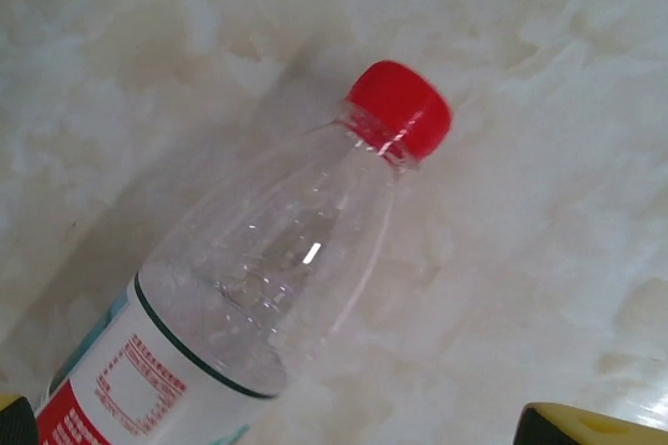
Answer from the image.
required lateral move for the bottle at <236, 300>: left
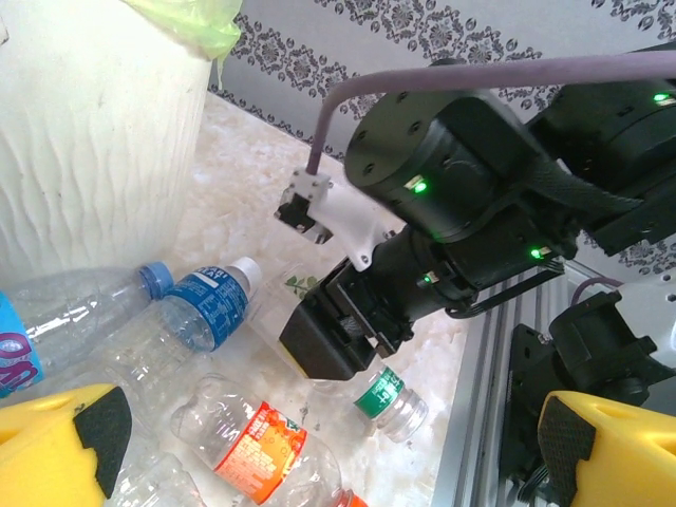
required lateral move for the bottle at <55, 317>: left
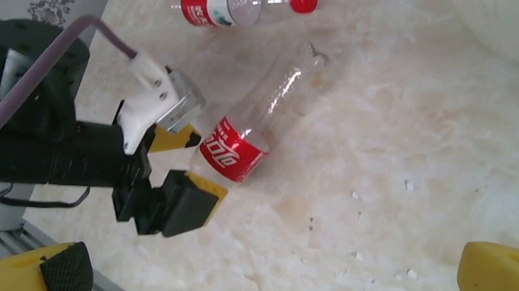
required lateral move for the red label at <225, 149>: left
